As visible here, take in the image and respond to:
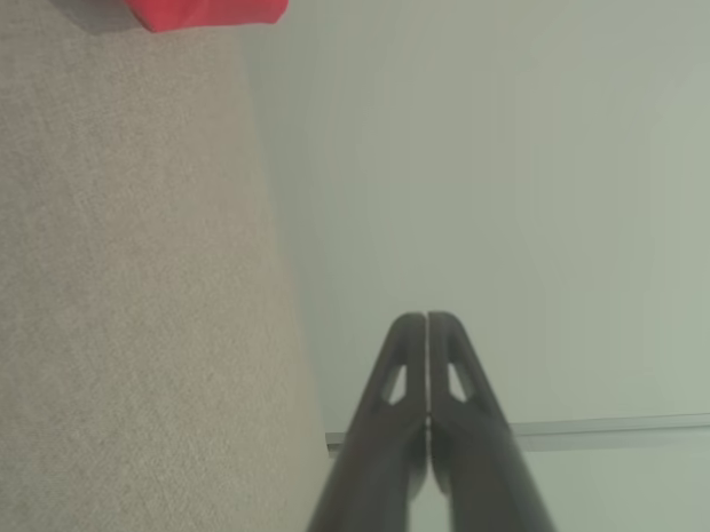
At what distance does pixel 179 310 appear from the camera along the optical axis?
289mm

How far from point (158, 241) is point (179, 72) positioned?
0.10 meters

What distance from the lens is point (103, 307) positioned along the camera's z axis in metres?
0.23

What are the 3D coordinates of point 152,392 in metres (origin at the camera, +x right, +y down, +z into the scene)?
(-0.087, 0.056, 0.256)

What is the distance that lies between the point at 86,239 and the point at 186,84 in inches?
5.14

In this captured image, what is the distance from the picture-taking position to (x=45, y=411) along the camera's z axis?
195 mm

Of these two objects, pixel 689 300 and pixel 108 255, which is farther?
pixel 689 300

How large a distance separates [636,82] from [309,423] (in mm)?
448

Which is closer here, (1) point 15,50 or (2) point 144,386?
(1) point 15,50

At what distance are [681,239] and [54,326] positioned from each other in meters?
0.59

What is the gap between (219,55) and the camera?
1.213ft

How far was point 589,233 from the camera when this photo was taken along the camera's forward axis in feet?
1.96

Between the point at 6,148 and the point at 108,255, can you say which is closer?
the point at 6,148

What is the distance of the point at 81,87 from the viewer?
230mm

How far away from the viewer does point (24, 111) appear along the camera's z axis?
20.0 centimetres

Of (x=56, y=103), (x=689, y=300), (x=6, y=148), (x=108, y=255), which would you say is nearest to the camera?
(x=6, y=148)

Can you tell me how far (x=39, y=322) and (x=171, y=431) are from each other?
92mm

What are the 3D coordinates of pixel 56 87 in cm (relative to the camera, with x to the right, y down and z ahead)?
(-10.5, -6.3, 21.6)

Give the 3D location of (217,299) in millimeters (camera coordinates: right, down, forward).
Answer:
(-77, 20, 333)

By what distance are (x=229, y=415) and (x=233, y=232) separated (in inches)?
4.38

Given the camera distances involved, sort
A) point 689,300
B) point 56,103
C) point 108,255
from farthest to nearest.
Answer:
point 689,300, point 108,255, point 56,103

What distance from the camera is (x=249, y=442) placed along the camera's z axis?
352 mm

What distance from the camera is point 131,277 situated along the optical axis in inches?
9.87
